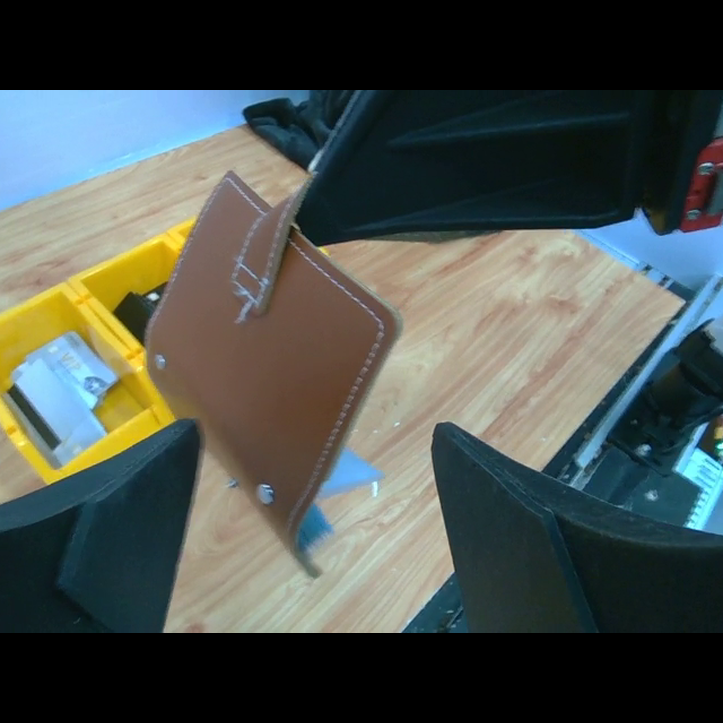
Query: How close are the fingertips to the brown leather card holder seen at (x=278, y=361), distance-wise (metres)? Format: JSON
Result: {"result_m": 0.023}
